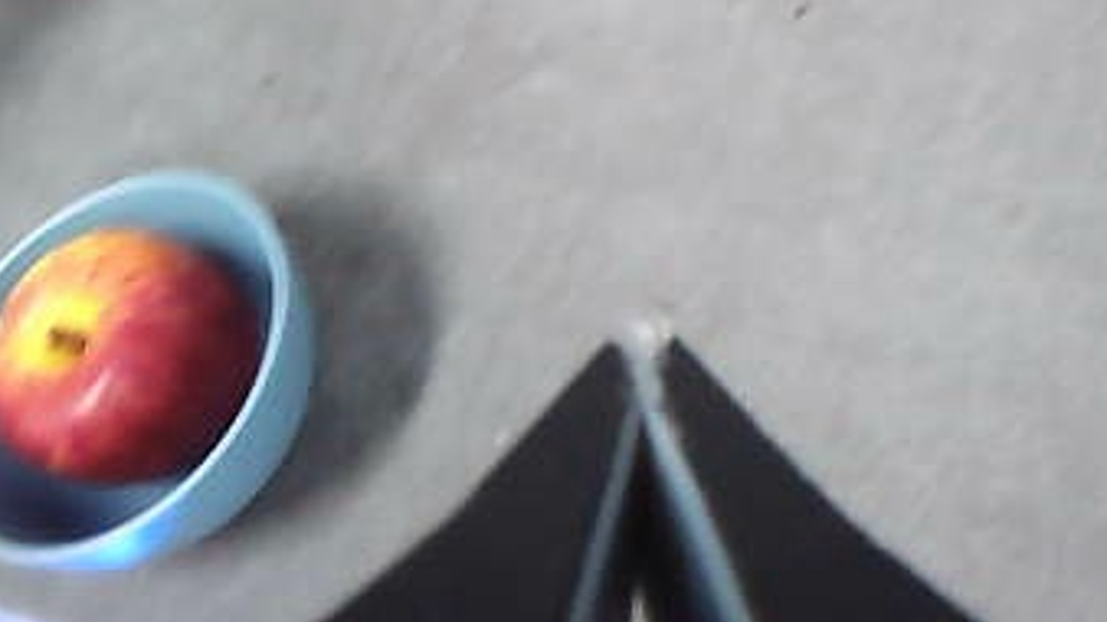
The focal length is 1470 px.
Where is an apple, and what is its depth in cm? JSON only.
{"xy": [122, 342], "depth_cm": 42.7}
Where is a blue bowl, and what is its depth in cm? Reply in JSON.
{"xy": [8, 509], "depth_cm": 43.9}
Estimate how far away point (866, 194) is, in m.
0.45
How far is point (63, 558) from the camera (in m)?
0.41
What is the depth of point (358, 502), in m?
0.45
